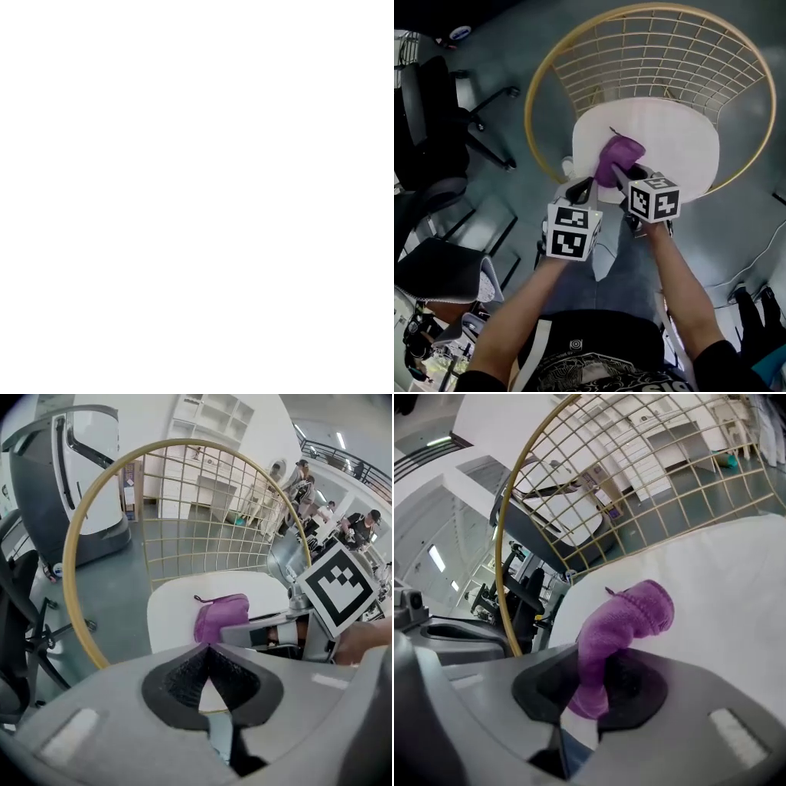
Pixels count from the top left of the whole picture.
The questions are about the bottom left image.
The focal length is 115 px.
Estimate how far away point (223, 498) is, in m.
1.541
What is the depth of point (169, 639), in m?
0.164
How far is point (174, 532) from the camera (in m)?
1.170
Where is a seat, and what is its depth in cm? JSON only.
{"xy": [182, 608], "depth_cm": 21.0}
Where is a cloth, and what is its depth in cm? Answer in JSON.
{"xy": [221, 617], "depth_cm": 17.6}
